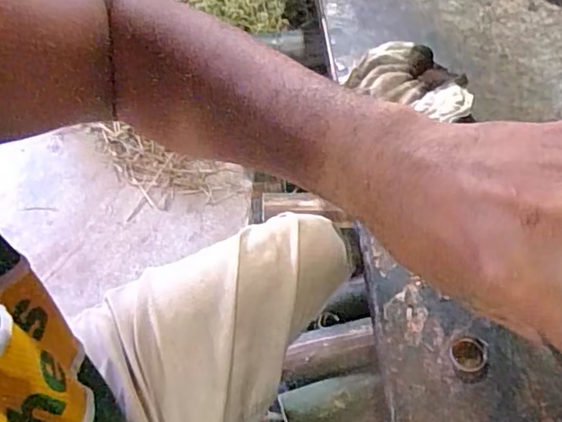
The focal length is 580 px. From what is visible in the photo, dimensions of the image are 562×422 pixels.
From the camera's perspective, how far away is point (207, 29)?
0.339 m

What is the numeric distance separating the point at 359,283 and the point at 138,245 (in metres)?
0.518

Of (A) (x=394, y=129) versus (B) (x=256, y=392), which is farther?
(B) (x=256, y=392)

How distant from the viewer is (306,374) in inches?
37.33

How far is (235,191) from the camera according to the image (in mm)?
1301

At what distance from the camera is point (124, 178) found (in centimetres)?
133.6

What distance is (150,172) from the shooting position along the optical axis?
1.343 m

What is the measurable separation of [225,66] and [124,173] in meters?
1.077

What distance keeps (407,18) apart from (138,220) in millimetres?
746

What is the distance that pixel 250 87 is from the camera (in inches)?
12.02

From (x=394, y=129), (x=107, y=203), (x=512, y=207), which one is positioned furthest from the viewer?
(x=107, y=203)

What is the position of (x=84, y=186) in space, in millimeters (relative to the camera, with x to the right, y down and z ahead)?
(-451, -57, 1325)

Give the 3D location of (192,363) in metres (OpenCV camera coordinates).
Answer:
(-0.088, 0.152, 0.575)

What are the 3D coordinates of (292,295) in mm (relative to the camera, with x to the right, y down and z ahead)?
(13, 93, 636)

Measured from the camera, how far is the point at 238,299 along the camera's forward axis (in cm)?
60.7

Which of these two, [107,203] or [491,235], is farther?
[107,203]

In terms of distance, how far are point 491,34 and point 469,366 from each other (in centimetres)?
44.9

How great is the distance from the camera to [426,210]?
236 mm

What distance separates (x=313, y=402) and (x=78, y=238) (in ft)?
2.121

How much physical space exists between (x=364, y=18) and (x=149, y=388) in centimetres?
55.7

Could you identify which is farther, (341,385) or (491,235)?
(341,385)

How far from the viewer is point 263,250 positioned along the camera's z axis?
65.0 centimetres

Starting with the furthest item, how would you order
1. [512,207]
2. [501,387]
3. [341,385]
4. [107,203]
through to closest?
1. [107,203]
2. [341,385]
3. [501,387]
4. [512,207]
